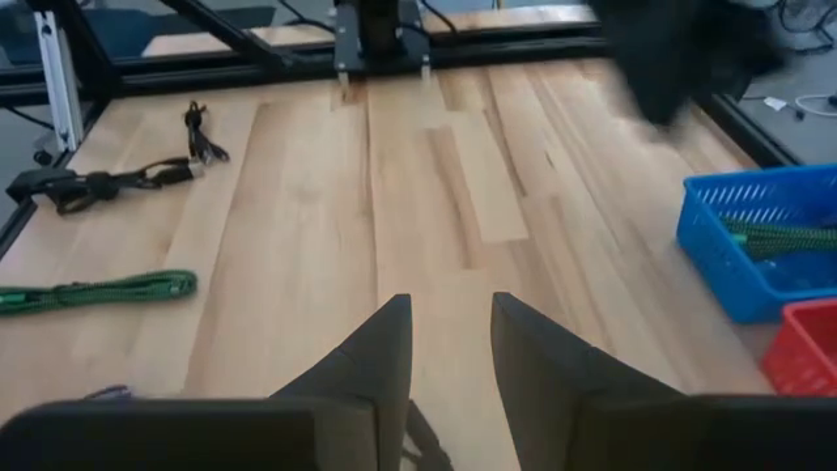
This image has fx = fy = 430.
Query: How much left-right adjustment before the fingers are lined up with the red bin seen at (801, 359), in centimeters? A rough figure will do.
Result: Right by 22 centimetres.
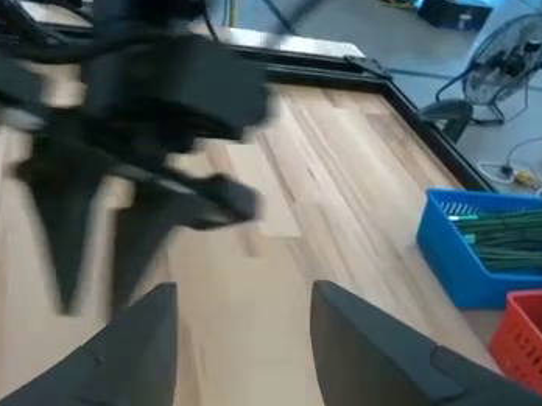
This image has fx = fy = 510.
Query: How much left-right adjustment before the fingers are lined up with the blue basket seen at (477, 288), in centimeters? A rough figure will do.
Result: Right by 22 centimetres.
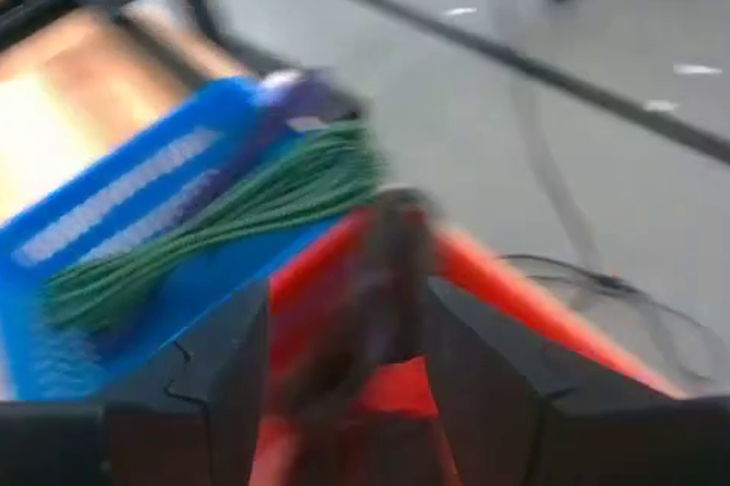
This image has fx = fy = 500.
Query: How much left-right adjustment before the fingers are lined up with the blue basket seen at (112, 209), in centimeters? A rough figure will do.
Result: Left by 11 centimetres.
